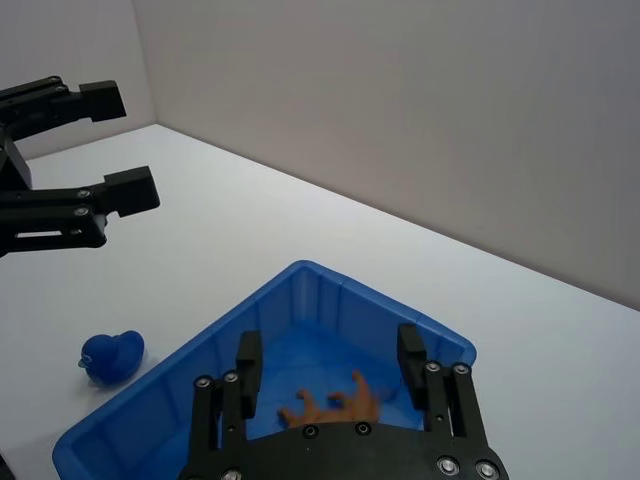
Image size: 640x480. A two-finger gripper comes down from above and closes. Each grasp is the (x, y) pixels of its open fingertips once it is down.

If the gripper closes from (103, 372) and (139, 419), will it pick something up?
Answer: No

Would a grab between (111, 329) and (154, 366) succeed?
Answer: Yes

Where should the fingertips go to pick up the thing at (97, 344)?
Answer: [[64, 386], [162, 336]]

